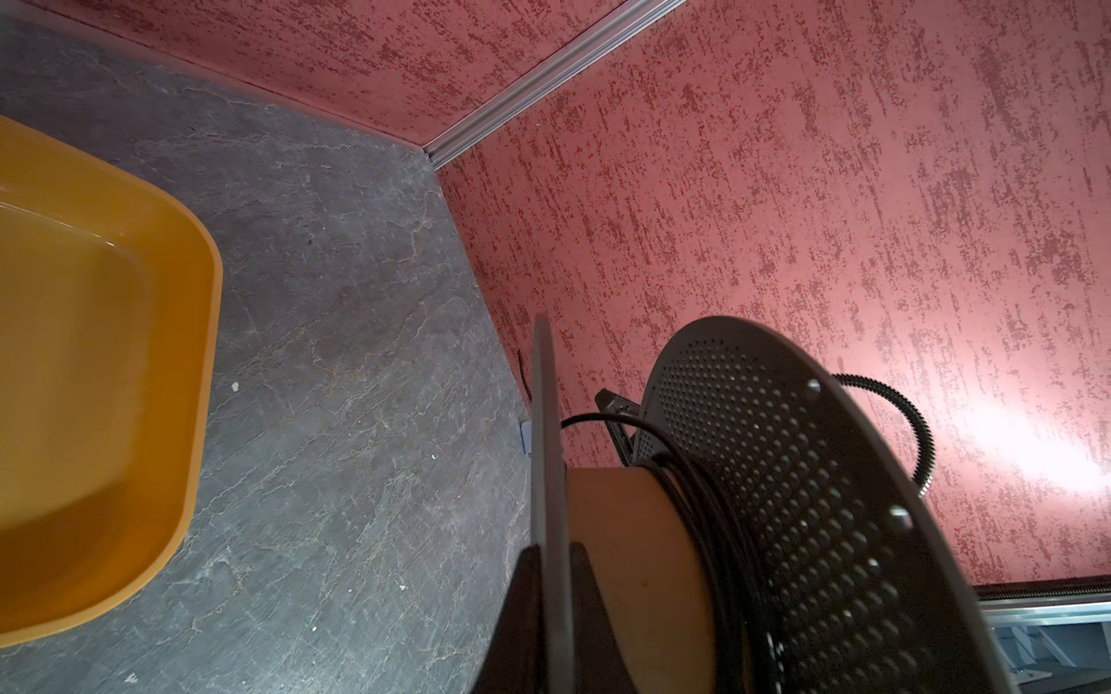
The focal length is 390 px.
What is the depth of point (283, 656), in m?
0.30
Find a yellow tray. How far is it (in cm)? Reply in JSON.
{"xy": [110, 258], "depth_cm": 27.8}
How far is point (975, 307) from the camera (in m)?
0.56
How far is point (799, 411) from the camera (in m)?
0.10
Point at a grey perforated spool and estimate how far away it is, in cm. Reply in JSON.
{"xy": [877, 625], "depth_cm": 7.4}
